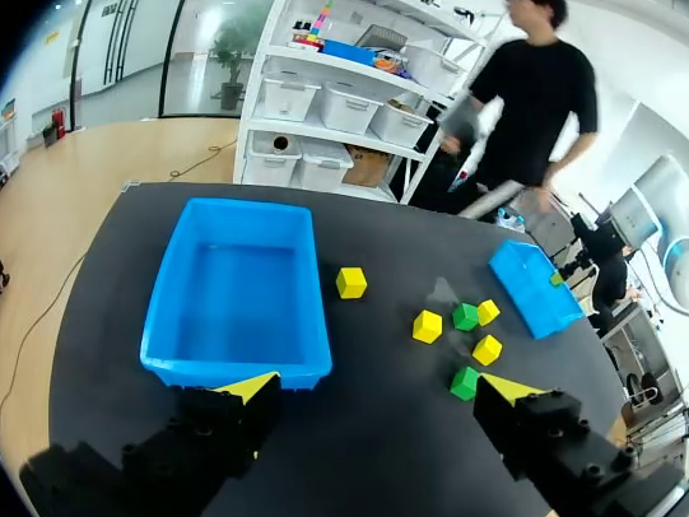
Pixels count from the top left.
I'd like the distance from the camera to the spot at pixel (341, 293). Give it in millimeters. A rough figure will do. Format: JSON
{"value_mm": 357}
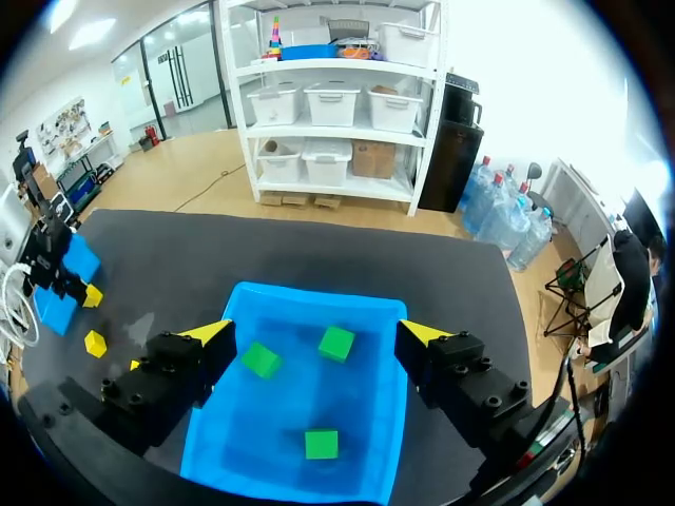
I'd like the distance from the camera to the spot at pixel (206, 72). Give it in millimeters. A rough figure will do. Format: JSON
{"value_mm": 2093}
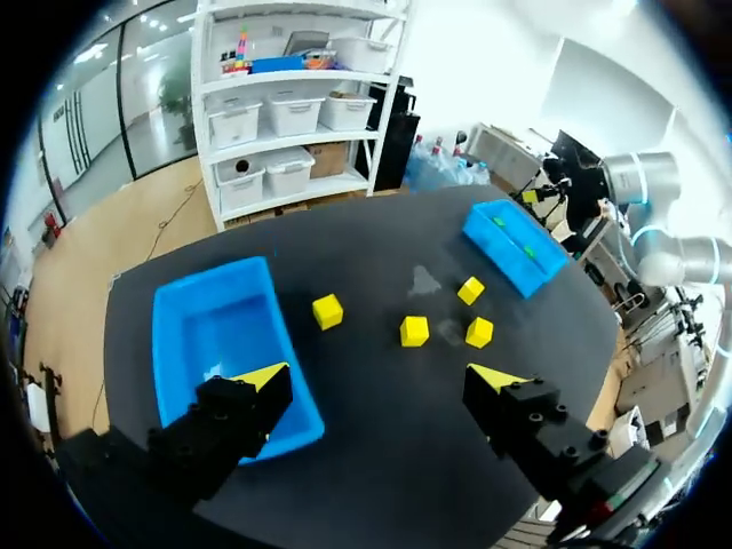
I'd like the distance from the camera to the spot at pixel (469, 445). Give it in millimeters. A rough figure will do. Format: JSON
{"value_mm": 246}
